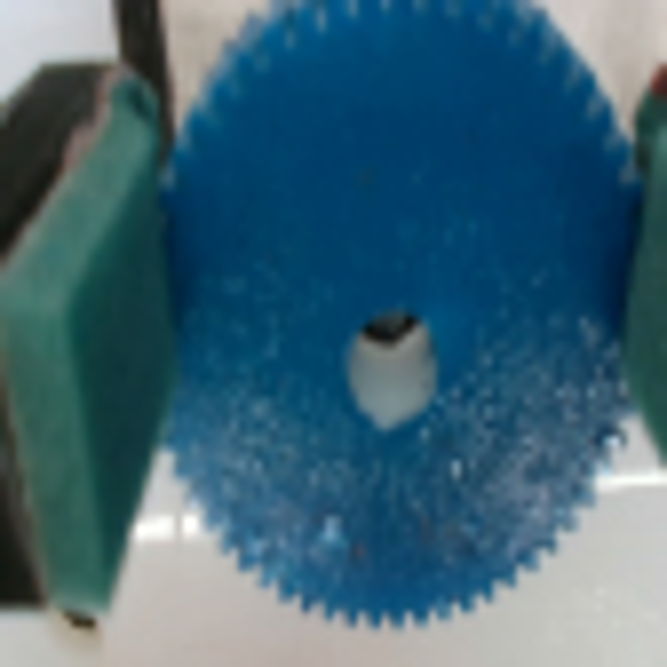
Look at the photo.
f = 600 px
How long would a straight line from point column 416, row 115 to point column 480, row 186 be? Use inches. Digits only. 0.7
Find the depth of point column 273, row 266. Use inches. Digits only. 4.3
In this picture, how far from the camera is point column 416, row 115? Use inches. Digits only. 3.9
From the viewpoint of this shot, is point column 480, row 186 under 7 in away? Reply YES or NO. YES
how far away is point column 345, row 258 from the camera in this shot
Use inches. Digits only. 4.3
